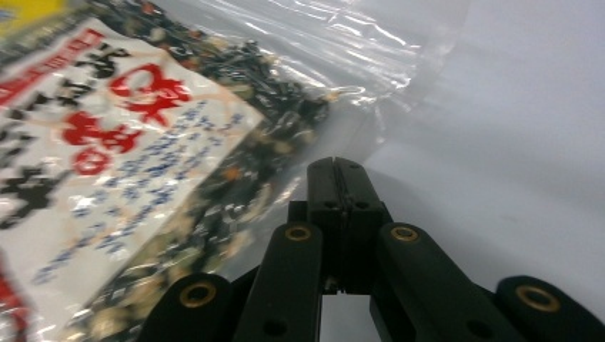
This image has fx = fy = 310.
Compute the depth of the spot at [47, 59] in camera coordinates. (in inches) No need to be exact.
Close to 6 in.
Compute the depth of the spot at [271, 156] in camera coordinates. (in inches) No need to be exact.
Close to 4 in.
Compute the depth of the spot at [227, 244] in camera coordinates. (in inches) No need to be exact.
Close to 4 in.
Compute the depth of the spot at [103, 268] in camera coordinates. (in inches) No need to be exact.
Close to 4 in.
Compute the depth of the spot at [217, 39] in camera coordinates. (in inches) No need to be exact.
Close to 6 in.
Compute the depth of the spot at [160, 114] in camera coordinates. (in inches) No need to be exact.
Close to 5 in.
